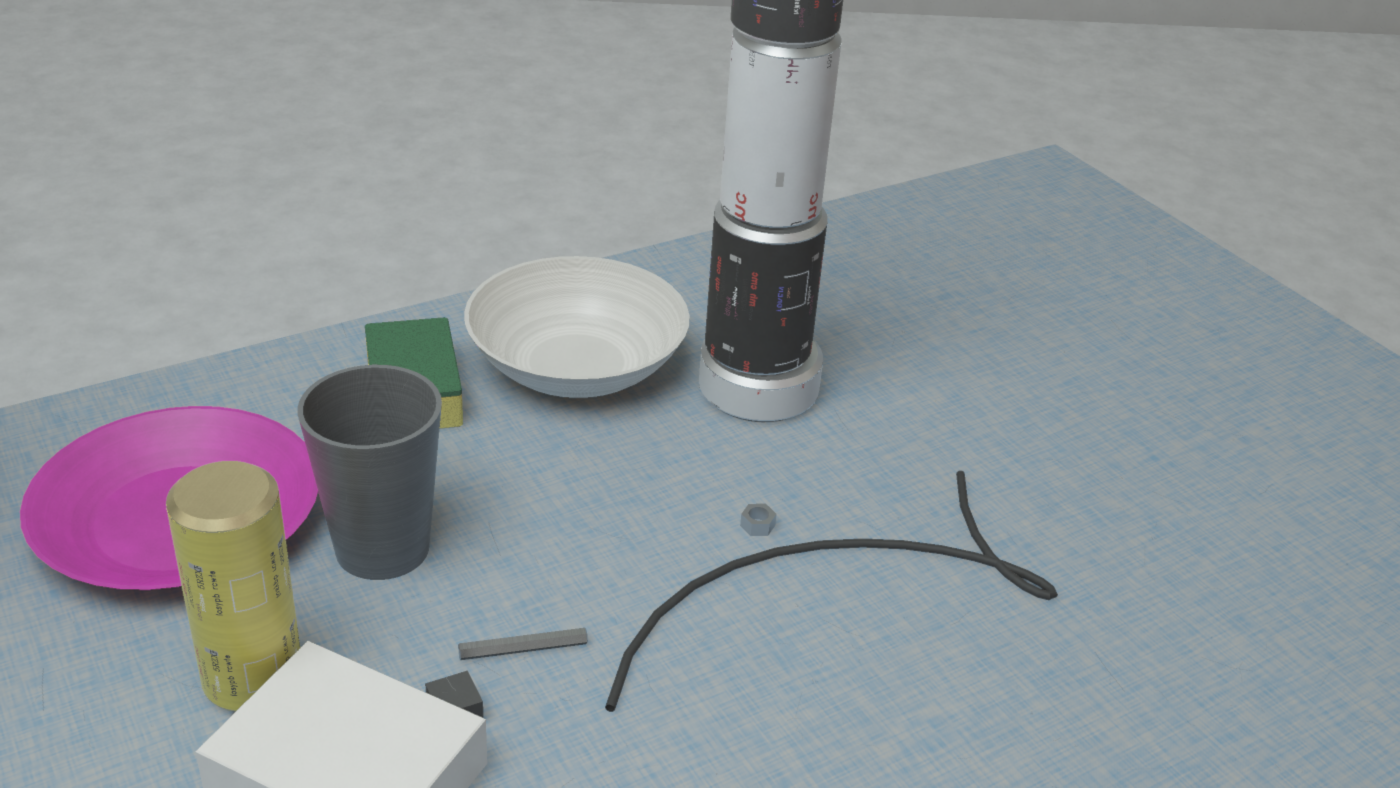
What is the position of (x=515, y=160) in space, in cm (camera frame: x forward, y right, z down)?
(284.7, -35.0, -44.4)

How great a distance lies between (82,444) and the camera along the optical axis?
93.1cm

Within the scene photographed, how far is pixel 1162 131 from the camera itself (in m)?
3.120

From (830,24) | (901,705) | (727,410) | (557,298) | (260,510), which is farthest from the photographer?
(557,298)

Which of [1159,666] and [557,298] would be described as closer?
[1159,666]

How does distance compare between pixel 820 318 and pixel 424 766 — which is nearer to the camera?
pixel 424 766

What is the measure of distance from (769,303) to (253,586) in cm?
38.4

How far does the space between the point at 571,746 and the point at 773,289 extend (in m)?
0.330

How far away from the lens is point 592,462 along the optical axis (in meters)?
0.982

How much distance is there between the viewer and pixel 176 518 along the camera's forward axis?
0.720m

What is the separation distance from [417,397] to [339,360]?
209 mm

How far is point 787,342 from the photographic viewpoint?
3.263 ft

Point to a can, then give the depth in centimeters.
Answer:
(763, 294), 96.8 centimeters

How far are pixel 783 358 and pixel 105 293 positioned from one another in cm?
172.7

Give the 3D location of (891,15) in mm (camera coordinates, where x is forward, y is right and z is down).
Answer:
(3552, 454, -897)

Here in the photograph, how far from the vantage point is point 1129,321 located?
1.161 meters

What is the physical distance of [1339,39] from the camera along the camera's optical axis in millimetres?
3596

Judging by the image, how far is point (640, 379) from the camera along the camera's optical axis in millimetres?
1015
